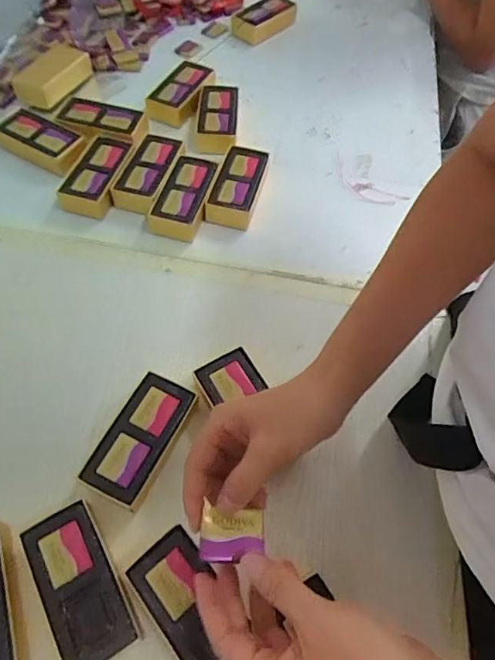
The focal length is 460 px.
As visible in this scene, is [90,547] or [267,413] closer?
[267,413]

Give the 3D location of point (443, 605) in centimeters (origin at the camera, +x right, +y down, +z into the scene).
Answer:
(15.9, 22.4, 38.3)

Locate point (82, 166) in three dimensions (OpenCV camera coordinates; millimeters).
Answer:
(-212, -210, 589)

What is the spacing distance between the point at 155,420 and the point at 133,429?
20 millimetres

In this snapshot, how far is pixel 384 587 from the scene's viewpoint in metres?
0.388

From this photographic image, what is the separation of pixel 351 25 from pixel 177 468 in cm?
83.3

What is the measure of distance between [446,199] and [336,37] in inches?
25.41

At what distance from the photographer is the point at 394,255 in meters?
0.329

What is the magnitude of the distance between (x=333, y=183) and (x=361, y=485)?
0.395 metres

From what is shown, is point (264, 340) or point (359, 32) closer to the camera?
point (264, 340)

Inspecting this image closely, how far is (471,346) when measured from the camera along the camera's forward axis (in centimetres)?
30.5

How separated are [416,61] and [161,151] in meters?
0.495

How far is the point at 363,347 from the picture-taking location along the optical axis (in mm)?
307

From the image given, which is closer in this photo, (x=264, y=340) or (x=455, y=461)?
(x=455, y=461)

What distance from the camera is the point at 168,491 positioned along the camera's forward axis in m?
0.421

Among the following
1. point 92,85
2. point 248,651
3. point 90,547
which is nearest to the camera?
point 248,651

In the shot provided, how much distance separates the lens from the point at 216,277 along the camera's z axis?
0.535 meters

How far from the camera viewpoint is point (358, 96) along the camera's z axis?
0.726 m

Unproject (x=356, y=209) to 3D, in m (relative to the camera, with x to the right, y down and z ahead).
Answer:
(0.141, -0.157, 0.601)

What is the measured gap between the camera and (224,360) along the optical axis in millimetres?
450

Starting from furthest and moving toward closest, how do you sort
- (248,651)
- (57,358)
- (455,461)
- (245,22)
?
1. (245,22)
2. (57,358)
3. (455,461)
4. (248,651)

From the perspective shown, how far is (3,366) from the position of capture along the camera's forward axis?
466 mm

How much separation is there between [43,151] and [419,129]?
0.532m
